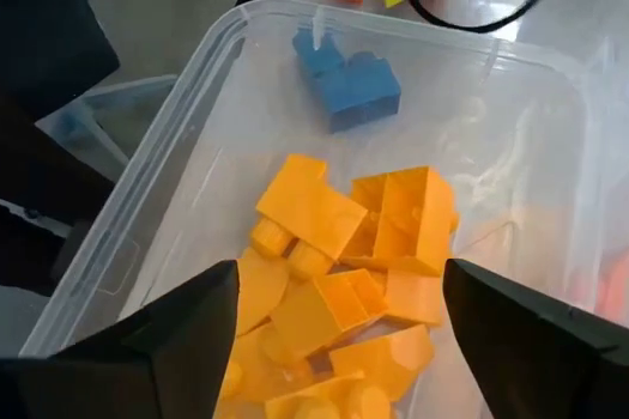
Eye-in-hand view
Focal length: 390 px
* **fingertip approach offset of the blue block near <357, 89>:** 0.239 m.
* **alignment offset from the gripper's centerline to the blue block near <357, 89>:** 0.033 m to the right, 0.042 m up.
